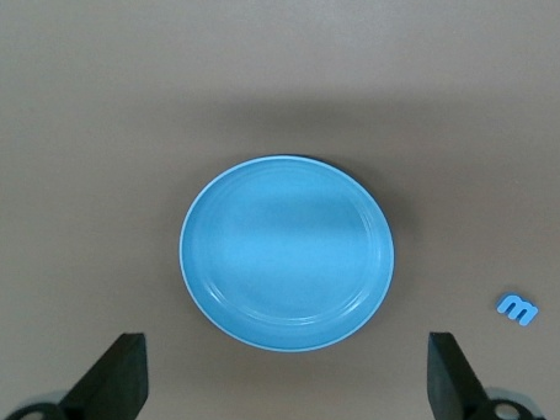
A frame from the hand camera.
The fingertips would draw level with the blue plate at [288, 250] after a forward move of twenty-nine centimetres.
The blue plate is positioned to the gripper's left.
